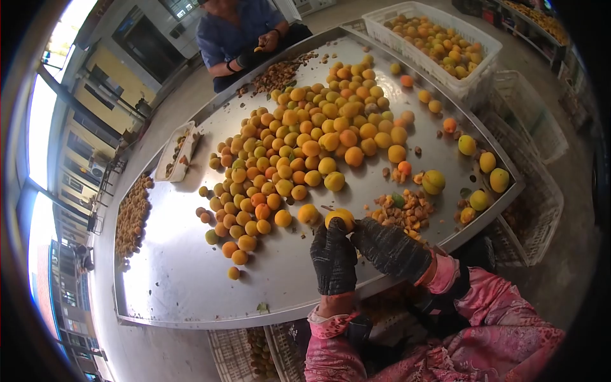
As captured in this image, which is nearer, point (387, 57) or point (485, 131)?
point (485, 131)

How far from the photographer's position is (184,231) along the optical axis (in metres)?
0.642

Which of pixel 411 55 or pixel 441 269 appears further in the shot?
pixel 411 55

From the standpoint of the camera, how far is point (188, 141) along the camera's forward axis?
754 millimetres

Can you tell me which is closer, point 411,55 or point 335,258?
point 335,258

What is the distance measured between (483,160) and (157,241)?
1.252 m

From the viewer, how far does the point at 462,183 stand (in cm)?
35.3

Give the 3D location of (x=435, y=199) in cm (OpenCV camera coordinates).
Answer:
(28.1, 4.1, 37.1)

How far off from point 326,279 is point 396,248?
4.33 inches

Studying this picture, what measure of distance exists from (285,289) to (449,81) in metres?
0.684

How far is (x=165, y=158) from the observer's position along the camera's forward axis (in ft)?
2.673

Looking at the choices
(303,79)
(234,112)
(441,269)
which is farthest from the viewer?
(234,112)

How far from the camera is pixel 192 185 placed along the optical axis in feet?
2.439

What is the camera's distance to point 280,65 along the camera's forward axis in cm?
76.7

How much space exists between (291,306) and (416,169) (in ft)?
1.457

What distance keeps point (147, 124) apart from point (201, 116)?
10.755 ft

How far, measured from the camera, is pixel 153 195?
86.7 centimetres

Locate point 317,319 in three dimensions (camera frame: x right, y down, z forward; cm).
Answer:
(1.2, 22.1, 25.7)

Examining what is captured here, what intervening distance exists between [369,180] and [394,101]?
0.259m

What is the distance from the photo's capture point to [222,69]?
2.562 feet

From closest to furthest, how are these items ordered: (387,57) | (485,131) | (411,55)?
(485,131)
(411,55)
(387,57)

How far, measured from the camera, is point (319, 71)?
695mm

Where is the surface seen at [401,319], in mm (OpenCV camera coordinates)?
(273, 410, 428)
